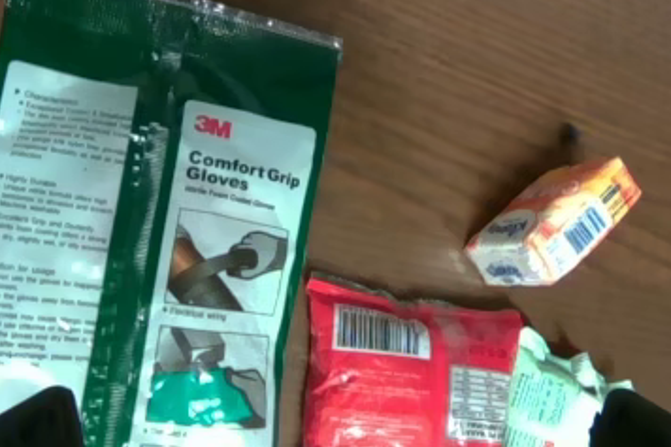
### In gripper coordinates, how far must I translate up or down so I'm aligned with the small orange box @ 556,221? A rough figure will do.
The gripper should go 2 inches down.

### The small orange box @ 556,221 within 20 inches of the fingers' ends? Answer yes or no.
Yes.

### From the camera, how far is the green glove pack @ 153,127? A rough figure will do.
I'd estimate 10 inches.

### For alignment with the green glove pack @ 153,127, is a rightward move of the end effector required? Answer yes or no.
No.

